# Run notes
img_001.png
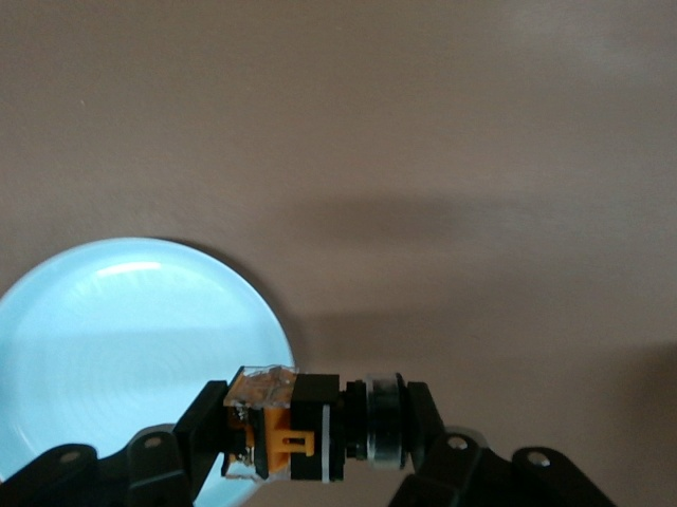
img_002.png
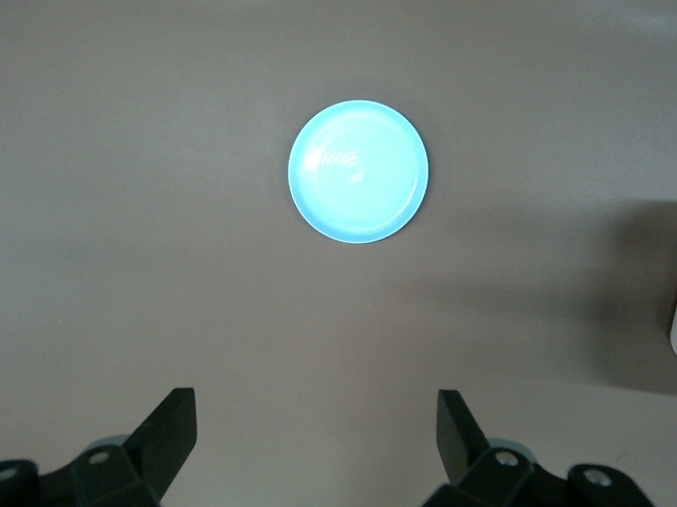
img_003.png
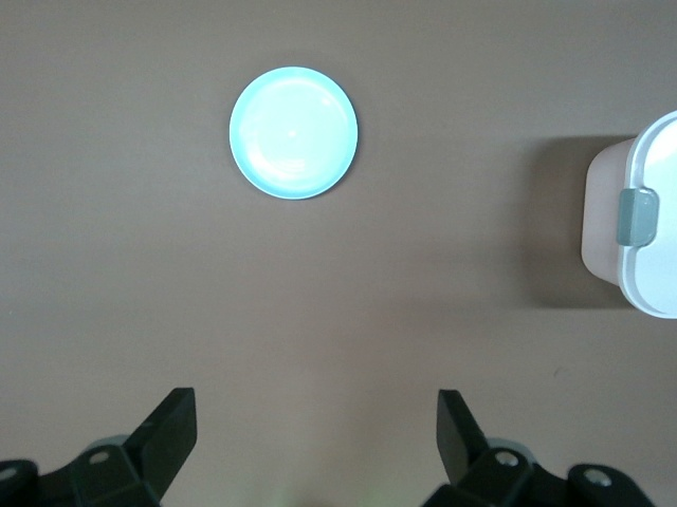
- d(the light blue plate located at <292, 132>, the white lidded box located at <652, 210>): 461 mm
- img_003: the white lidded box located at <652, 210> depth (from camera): 454 mm
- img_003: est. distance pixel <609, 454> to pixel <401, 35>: 733 mm
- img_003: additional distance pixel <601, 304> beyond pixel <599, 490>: 535 mm
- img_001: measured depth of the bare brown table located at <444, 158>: 276 mm
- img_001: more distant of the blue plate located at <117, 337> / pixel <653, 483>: Pixel <653, 483>
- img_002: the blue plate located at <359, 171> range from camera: 549 mm
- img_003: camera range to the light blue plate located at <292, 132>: 597 mm
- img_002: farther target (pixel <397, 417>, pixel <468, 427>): Pixel <397, 417>
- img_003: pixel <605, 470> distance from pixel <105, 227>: 693 mm
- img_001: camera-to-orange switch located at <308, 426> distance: 137 mm
